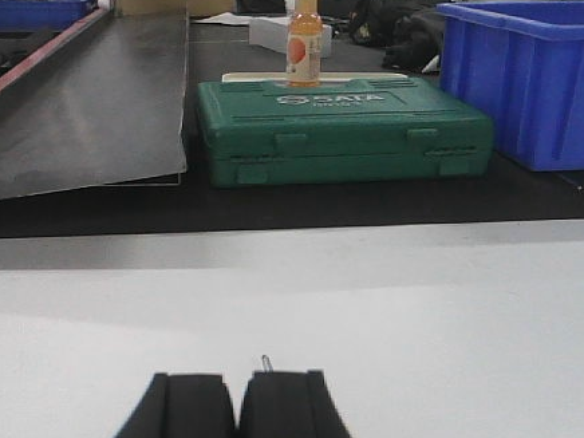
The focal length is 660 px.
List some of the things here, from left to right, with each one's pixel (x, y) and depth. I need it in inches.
- green plastic tool case: [267, 131]; 29.8 in
- black bag: [418, 38]; 58.9 in

